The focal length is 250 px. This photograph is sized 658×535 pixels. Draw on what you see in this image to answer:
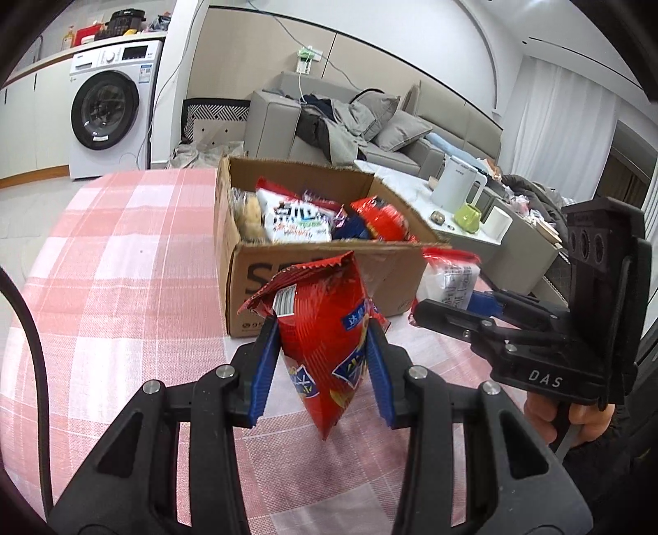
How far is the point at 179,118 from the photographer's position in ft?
5.584

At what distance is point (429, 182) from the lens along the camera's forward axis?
140.9 cm

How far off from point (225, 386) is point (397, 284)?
19.9 centimetres

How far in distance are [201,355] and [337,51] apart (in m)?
2.887

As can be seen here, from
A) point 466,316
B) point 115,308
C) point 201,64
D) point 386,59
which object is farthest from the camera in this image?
point 386,59

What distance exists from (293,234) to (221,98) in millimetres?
2479

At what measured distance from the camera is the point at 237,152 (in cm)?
207.2

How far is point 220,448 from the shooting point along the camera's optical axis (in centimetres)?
4.3

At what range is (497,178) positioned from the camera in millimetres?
1457

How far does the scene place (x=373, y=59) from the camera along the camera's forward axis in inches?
83.52

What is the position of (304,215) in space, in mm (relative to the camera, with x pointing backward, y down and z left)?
(-232, -41, 17)

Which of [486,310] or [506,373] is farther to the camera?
[486,310]

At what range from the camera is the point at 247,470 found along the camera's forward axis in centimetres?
13.2

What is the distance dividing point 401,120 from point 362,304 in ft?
8.123

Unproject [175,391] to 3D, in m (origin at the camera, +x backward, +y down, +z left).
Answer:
(-0.064, 0.043, 0.048)

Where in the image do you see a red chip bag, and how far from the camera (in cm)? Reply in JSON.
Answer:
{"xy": [325, 329], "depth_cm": 9.9}

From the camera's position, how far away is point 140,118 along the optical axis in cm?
120.4

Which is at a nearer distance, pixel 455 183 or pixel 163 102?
pixel 455 183
